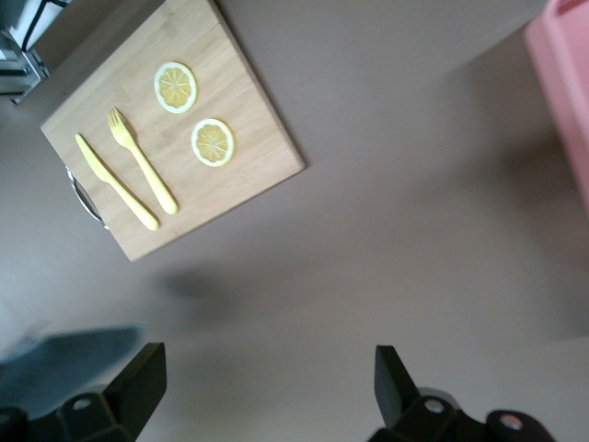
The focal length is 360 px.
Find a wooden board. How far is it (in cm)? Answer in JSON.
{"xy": [187, 32], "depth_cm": 41.0}
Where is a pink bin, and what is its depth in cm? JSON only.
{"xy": [557, 36], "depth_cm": 24.2}
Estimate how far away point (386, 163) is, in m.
0.404
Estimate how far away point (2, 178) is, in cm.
60.9
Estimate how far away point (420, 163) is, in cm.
39.3
